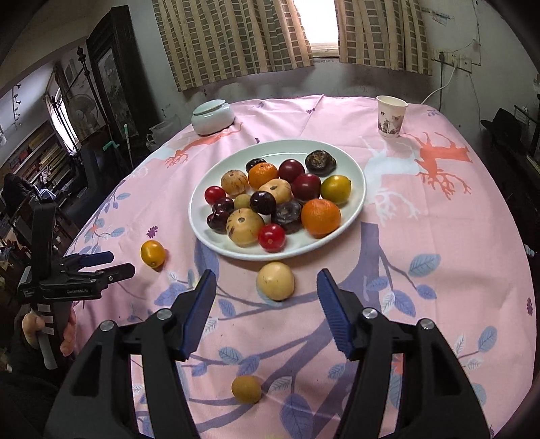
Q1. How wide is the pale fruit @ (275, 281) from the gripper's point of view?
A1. 0.037m

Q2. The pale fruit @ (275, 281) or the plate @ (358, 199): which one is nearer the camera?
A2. The pale fruit

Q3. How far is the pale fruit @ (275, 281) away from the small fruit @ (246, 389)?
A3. 0.105m

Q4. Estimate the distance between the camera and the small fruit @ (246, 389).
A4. 0.130m

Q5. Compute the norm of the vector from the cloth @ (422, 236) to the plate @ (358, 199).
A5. 0.097m

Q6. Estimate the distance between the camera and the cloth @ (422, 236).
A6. 0.202m

